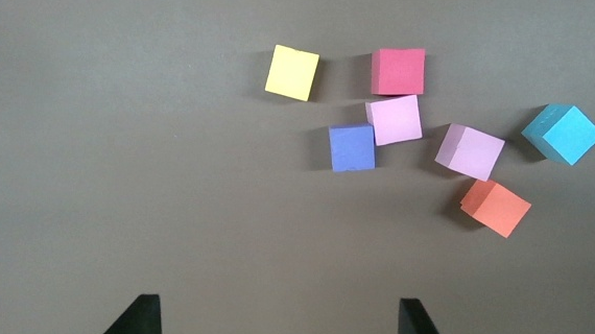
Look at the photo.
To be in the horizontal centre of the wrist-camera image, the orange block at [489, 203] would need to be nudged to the left.
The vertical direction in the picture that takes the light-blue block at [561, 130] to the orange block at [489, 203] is down.
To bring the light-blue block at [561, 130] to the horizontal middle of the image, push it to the left.
